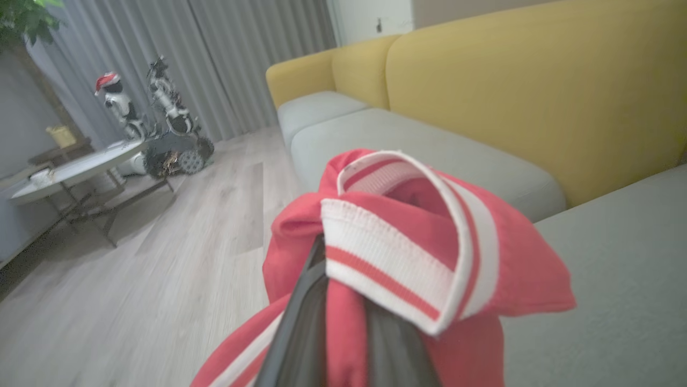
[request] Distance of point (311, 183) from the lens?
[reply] Looks like 86.8 centimeters.
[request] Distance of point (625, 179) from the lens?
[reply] Looks like 55.2 centimeters.
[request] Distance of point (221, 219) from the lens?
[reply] Looks like 151.1 centimeters.
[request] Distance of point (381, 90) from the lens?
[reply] Looks like 151.0 centimeters.
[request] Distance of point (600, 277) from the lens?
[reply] Looks like 31.8 centimeters.
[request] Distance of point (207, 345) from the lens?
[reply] Looks like 81.5 centimeters.
